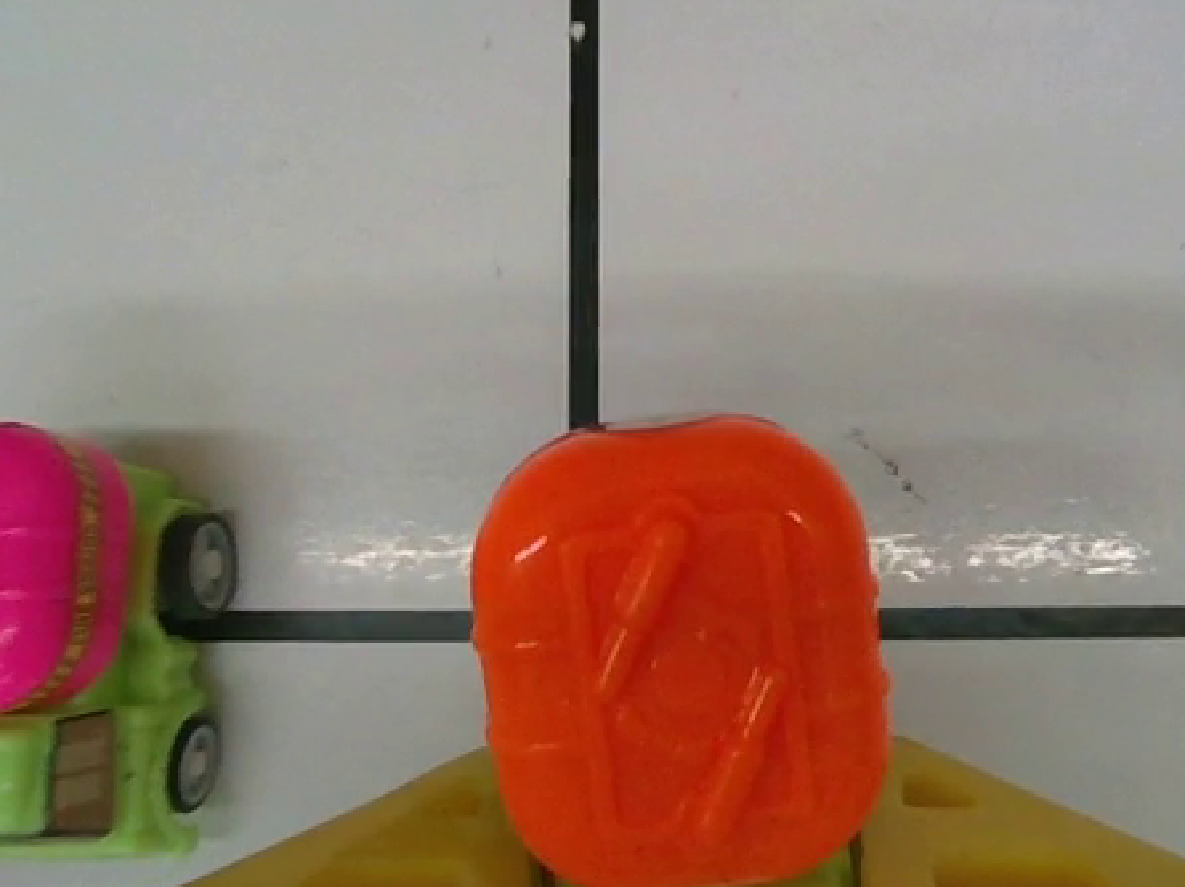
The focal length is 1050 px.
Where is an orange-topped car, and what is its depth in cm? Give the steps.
Pixel: (678, 638)
Endpoints: (484, 679), (877, 634)
Size in pixels = √((877 − 484)² + (679 − 634)²) = 396 px
Real size ≈ 2.5 cm
Depth = focal length × real size ÷ size in pixels = 1050 × 2.5 ÷ 396 = 6.6 cm
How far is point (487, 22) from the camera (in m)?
0.140
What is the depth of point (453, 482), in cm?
13.5
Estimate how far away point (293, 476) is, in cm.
13.5
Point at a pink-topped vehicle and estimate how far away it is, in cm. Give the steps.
Pixel: (17, 577)
Endpoints: (0, 851), (44, 431)
Size in pixels = √((44 − 0)² + (851 − 431)²) = 422 px
Real size ≈ 4.3 cm
Depth = focal length × real size ÷ size in pixels = 1050 × 4.3 ÷ 422 = 10.7 cm
